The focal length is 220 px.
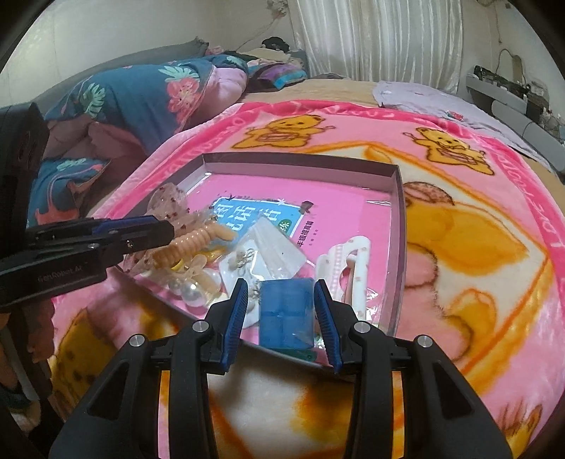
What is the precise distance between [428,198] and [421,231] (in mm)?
69

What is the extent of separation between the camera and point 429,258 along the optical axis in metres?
0.17

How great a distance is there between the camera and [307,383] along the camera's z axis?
0.12 m

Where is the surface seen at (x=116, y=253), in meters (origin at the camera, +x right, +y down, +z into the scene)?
(-0.093, 0.012, 0.097)

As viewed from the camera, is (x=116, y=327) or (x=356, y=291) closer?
(x=356, y=291)

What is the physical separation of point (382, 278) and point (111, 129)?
2.058ft

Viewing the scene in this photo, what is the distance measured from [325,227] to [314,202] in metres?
0.05

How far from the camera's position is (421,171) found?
0.27 m

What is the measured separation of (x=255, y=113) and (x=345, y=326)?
608mm

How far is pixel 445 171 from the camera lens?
26.8cm

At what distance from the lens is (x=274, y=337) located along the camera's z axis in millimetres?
111

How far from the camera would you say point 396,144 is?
343 mm

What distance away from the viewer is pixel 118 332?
149 mm

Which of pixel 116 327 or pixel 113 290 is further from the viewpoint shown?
pixel 113 290

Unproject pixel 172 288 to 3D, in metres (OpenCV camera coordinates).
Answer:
(-0.087, 0.046, 0.155)

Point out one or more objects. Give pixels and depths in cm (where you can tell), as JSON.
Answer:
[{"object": "small blue box", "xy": [286, 312], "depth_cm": 11.7}, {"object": "peach coil hair tie", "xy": [187, 244]}, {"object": "floral quilt", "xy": [141, 95], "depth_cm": 36.1}, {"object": "shallow box lid tray", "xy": [396, 218]}]

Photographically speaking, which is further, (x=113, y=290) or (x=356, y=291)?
(x=113, y=290)

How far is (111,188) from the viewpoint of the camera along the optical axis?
1.508ft
